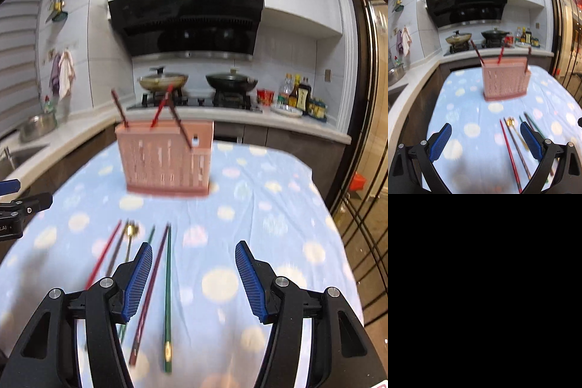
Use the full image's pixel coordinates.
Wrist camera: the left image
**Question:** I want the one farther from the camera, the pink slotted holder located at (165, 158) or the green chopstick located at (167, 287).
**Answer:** the pink slotted holder

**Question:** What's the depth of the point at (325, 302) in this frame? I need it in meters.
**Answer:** 0.055 meters

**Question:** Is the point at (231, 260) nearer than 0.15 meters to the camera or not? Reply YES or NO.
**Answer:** NO

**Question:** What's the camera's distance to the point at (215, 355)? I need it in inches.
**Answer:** 6.0 inches

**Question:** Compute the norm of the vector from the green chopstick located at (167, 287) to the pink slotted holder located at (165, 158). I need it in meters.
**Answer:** 0.224 meters

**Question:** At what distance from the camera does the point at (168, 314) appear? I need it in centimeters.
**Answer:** 19.8 centimeters

